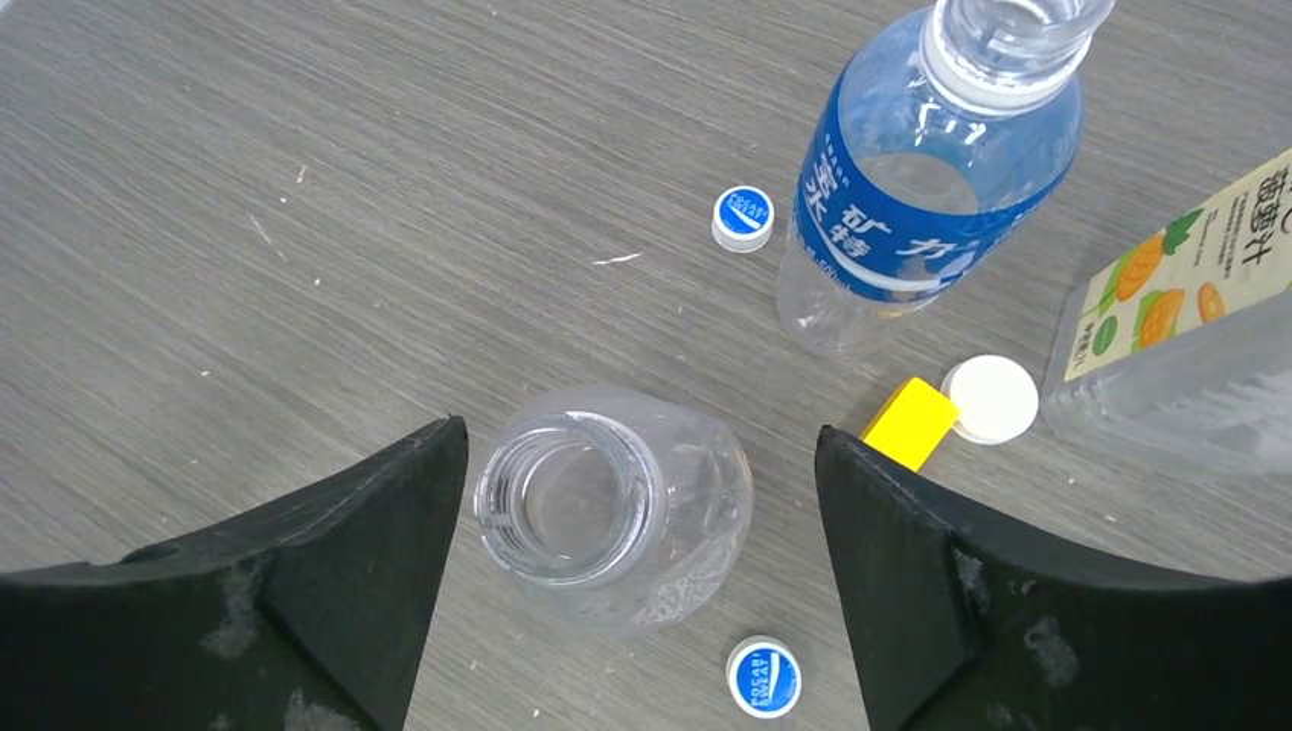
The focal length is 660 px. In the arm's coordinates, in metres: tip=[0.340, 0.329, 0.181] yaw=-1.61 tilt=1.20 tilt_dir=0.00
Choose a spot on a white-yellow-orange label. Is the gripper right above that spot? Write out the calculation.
White-yellow-orange label: pixel (1208, 265)
Spot straight below the gripper: (674, 513)
Error right in the image ≈ 0.179 m
Error up in the image ≈ 0.067 m
Image right, in the arm's axes = (cos(yaw), sin(yaw)) = (cos(-1.61), sin(-1.61)) = (-0.039, -0.999)
Image up, in the arm's axes = (-sin(yaw), cos(yaw)) = (0.999, -0.039)
Move = error right * image right + error up * image up = 0.179 * (-0.039, -0.999) + 0.067 * (0.999, -0.039) = (0.060, -0.181) m
New position = tip + move = (0.340, 0.329) + (0.060, -0.181) = (0.400, 0.148) m
Length of the move = sqrt(0.060^2 + (-0.181)^2) = 0.191 m
Lined up (within 0.02 m)? 0.191 >= 0.02, so no
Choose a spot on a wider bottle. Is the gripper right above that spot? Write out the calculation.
Wider bottle: pixel (948, 128)
Spot straight below the gripper: (674, 513)
Error right in the image ≈ 0.072 m
Error up in the image ≈ 0.067 m
Image right, in the arm's axes = (cos(yaw), sin(yaw)) = (cos(-1.61), sin(-1.61)) = (-0.039, -0.999)
Image up, in the arm's axes = (-sin(yaw), cos(yaw)) = (0.999, -0.039)
Move = error right * image right + error up * image up = 0.072 * (-0.039, -0.999) + 0.067 * (0.999, -0.039) = (0.064, -0.075) m
New position = tip + move = (0.340, 0.329) + (0.064, -0.075) = (0.404, 0.254) m
Length of the move = sqrt(0.064^2 + (-0.075)^2) = 0.099 m
Lined up (within 0.02 m)? 0.099 >= 0.02, so no
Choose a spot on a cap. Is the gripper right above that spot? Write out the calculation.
Cap: pixel (765, 678)
Spot straight below the gripper: (674, 513)
Error right in the image ≈ 0.039 m
Error up in the image ≈ -0.068 m
Image right, in the arm's axes = (cos(yaw), sin(yaw)) = (cos(-1.61), sin(-1.61)) = (-0.039, -0.999)
Image up, in the arm's axes = (-sin(yaw), cos(yaw)) = (0.999, -0.039)
Move = error right * image right + error up * image up = 0.039 * (-0.039, -0.999) + (-0.068) * (0.999, -0.039) = (-0.069, -0.036) m
New position = tip + move = (0.340, 0.329) + (-0.069, -0.036) = (0.271, 0.293) m
Length of the move = sqrt((-0.069)^2 + (-0.036)^2) = 0.078 m
Lined up (within 0.02 m)? 0.078 >= 0.02, so no
